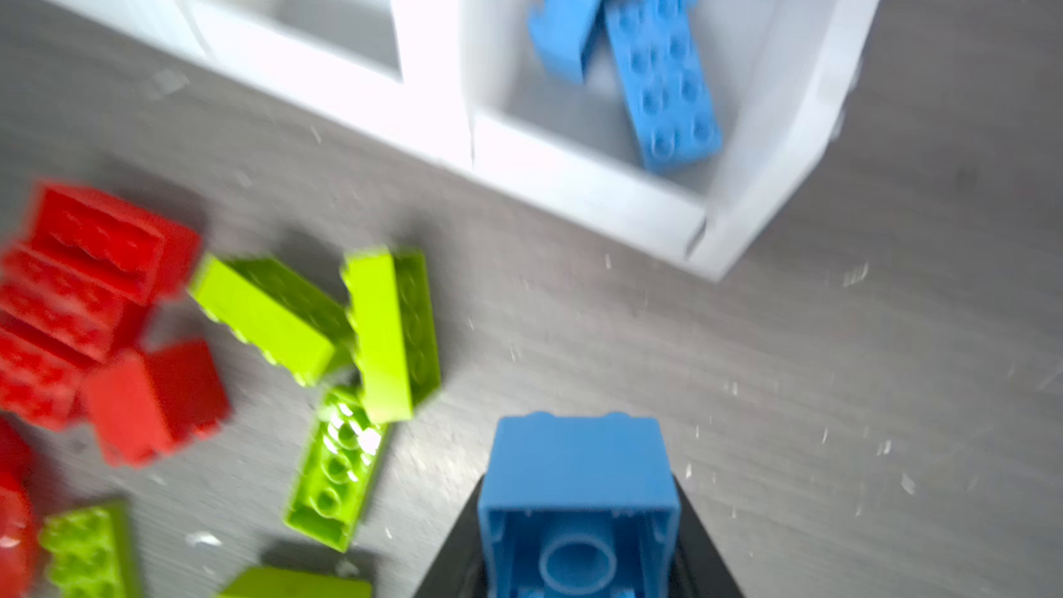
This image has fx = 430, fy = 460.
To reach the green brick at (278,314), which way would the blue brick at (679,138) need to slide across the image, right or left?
Left.

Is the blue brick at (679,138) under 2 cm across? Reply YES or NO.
NO.

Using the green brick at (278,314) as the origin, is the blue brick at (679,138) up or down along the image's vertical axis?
Up.

